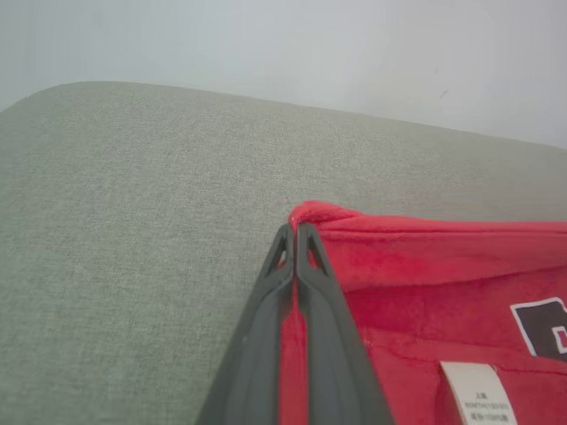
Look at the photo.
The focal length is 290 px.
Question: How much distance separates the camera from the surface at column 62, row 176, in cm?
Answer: 21.0

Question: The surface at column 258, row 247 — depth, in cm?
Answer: 18.0

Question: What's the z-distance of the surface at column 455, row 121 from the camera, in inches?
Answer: 21.9

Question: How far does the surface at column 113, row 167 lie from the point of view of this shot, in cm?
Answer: 22.1

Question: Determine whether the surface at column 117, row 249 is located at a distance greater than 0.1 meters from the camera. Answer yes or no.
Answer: yes

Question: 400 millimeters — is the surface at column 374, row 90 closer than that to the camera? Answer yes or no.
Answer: no

